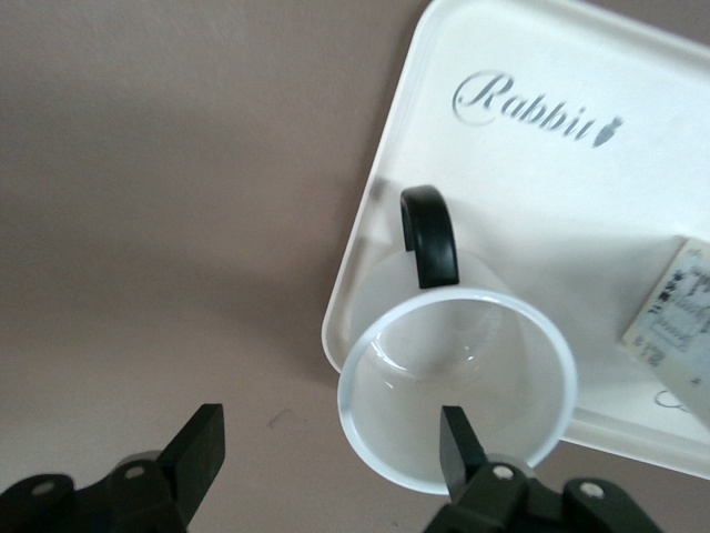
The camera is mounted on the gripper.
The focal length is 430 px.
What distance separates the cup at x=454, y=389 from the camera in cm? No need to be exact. 25 cm
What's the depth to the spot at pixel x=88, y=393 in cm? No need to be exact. 27 cm
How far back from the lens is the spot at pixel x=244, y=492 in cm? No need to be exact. 30 cm
